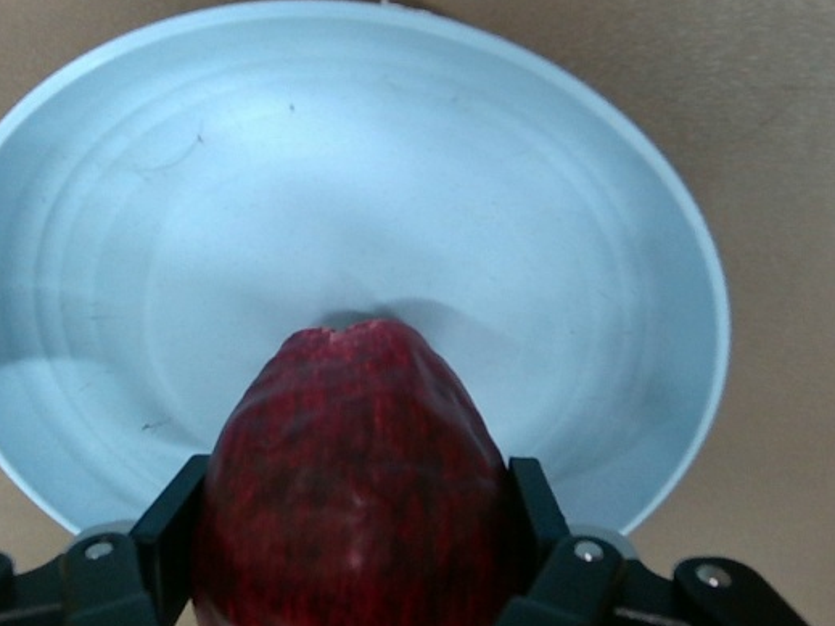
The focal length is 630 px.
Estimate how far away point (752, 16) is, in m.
0.14
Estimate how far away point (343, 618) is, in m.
0.11
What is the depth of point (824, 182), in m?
0.16
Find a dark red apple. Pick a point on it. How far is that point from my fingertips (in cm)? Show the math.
Where the fingertips would meet: pixel (363, 503), depth ~ 16.4 cm
Dark red apple: pixel (356, 522), depth ~ 11.3 cm
Forward = object depth - fingertip depth = 11.3 - 16.4 = -5.1 cm
Right of the fingertips ~ 0.2 cm
Down from the fingertips ~ -1.6 cm
Straight-line distance = sqrt(forward**2 + right**2 + down**2) = sqrt((-5.1)**2 + 0.2**2 + (-1.6)**2) = 5.3 cm
